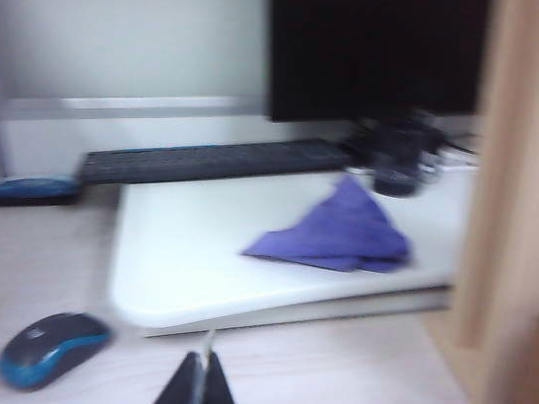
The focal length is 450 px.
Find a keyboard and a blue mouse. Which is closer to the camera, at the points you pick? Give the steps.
Keyboard: at (185, 163), depth ~ 72.0 cm
Blue mouse: at (60, 340), depth ~ 37.8 cm
Compare the depths: 37.8 < 72.0
Closer: blue mouse
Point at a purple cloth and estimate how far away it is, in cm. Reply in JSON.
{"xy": [345, 234], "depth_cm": 46.3}
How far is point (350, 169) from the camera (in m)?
0.753
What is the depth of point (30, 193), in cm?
72.3
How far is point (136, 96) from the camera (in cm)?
80.5
